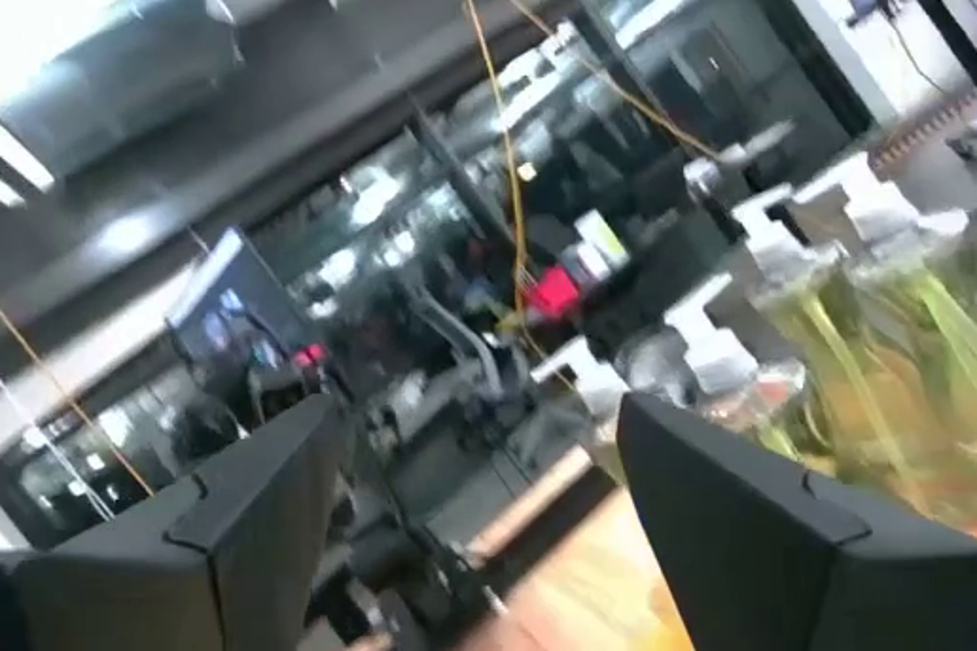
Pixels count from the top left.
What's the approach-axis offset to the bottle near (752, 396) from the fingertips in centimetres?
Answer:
16.2 centimetres.
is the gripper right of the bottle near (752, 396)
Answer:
No.
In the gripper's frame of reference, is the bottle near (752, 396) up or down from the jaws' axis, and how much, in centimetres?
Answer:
Down 8.4 centimetres.
